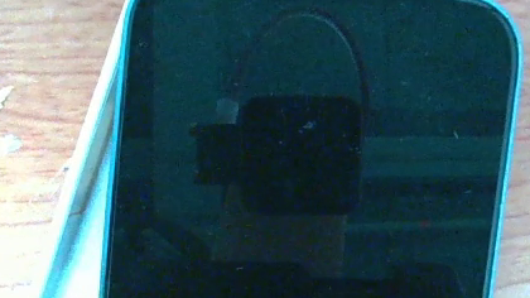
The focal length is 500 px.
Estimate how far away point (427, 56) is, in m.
0.09
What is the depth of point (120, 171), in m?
0.09
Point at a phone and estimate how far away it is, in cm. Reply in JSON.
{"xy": [313, 124], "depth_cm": 9.0}
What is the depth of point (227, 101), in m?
0.09
